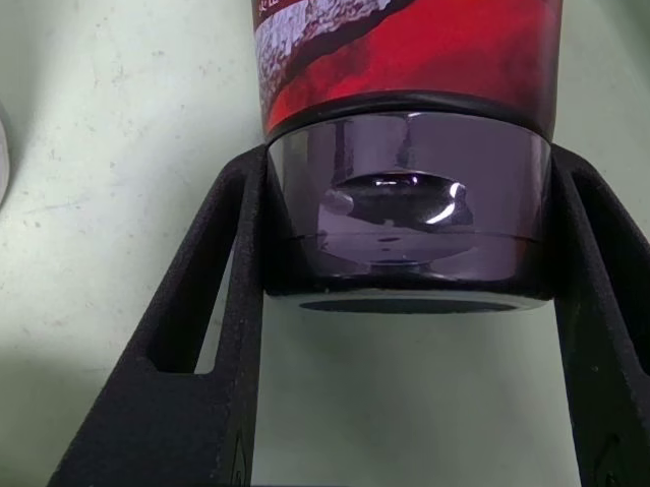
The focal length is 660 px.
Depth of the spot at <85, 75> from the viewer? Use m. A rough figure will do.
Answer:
0.14 m
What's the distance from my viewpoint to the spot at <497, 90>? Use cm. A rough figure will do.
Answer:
10 cm
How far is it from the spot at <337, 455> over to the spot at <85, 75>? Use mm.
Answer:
96 mm
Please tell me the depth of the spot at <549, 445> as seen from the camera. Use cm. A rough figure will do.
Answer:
14 cm
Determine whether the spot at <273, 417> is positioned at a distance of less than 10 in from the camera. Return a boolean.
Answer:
True
